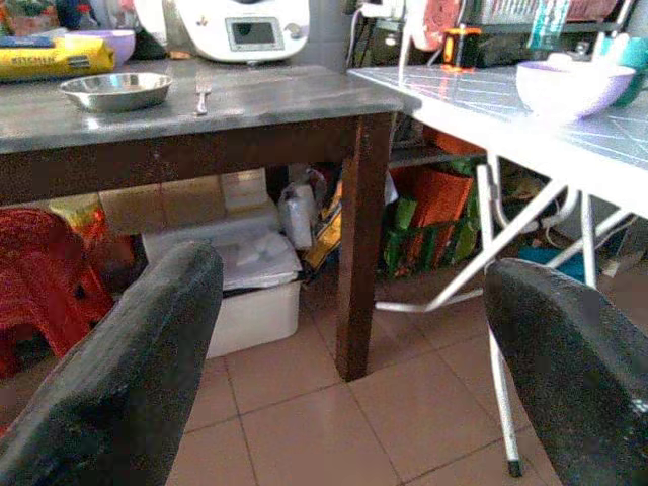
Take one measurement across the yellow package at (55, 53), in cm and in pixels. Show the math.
Physical size ≈ 6.4 cm
Endpoints: (55, 40), (57, 76)
Size in pixels = √((57 - 55)² + (76 - 40)²) = 36 px
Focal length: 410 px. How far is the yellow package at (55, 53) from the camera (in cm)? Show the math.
Distance from the camera = focal length · physical size / size in pixels = 410 · 6.4 / 36 = 72.9 cm
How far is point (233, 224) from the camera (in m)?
1.151
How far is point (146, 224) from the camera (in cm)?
112.8
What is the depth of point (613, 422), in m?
0.062
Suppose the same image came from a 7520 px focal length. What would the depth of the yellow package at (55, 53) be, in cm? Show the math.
Distance from the camera = focal length · physical size / size in pixels = 7520 · 6.4 / 36 = 1336.9 cm
